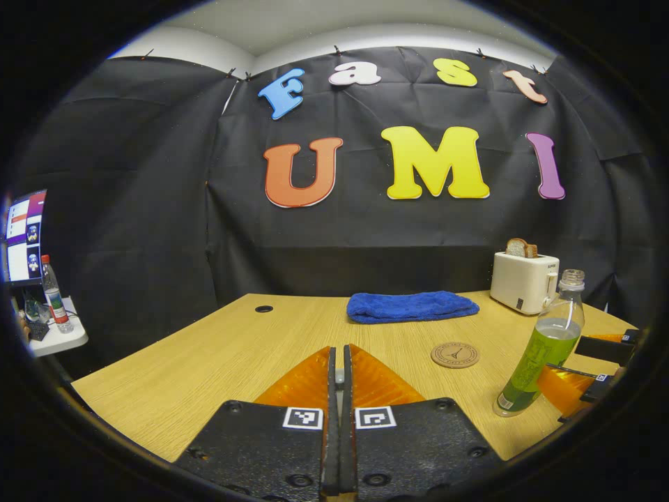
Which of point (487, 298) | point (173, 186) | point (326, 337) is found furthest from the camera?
point (173, 186)

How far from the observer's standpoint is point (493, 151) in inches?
21.08

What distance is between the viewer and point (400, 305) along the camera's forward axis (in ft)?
1.753

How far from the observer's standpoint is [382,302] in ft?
1.827

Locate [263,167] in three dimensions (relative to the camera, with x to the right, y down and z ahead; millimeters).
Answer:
(-275, -364, 771)

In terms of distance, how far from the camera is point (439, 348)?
12.84 inches

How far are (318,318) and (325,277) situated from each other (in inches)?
7.78

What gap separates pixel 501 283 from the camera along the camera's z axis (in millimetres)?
478

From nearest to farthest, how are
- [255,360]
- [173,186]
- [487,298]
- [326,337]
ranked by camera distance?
[255,360]
[326,337]
[487,298]
[173,186]

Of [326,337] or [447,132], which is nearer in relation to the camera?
[326,337]

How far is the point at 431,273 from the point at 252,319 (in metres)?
0.528

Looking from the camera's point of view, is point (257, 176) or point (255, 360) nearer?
point (255, 360)

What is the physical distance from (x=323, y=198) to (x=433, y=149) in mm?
410

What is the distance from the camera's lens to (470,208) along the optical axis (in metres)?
0.579

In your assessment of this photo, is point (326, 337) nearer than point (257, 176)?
Yes

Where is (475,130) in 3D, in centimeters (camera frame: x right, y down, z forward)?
(48.3, -47.6, 54.4)

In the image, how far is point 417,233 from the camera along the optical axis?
0.623m

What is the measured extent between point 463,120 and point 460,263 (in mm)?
573

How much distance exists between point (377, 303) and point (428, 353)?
23.5 cm

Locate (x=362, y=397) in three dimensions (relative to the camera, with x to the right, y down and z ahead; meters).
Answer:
(0.012, 0.076, 0.082)

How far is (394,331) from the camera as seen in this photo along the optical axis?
0.432 metres

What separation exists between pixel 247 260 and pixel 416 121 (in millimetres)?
838

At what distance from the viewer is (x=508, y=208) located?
0.541m
